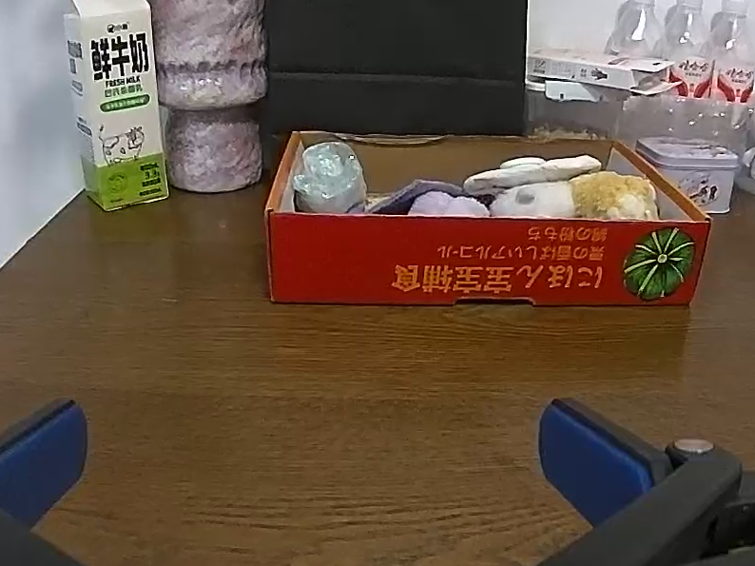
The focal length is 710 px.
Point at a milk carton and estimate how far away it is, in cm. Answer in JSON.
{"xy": [108, 31], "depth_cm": 64.4}
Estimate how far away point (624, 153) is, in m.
0.646
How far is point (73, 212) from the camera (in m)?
0.701
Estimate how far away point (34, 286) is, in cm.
54.6
